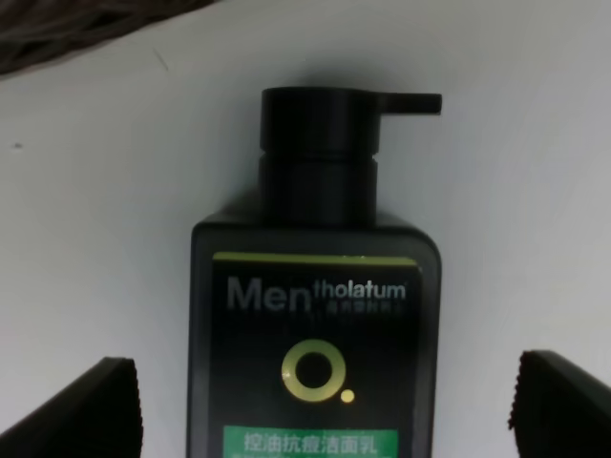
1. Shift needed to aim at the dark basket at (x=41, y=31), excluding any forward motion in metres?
Left 0.072 metres, then up 0.065 metres.
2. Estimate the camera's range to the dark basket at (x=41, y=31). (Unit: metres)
0.151 metres.
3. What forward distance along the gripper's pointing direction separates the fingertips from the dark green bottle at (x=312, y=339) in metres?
0.018 metres.
